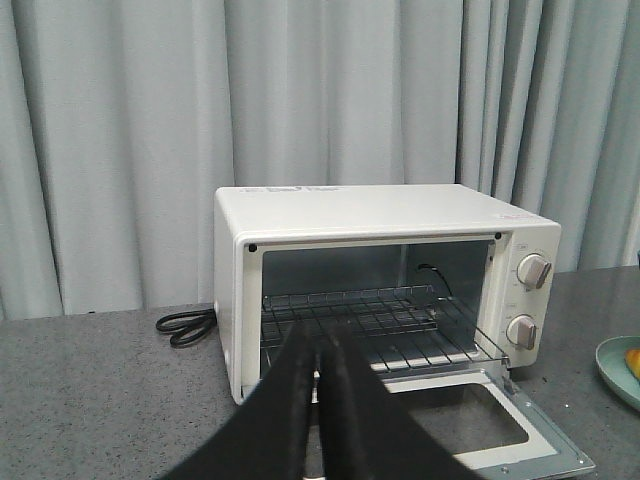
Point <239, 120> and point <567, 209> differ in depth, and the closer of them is point <239, 120>.
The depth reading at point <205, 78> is 66.1 cm.
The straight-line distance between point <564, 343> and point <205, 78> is 61.7 cm.
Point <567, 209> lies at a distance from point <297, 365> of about 99.1 cm.
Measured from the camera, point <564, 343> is 70.1 cm away.
